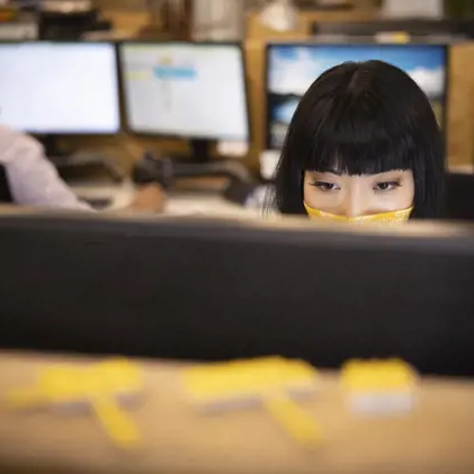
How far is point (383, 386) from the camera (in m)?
0.66
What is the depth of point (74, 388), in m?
0.68
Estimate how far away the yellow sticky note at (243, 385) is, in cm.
67.4
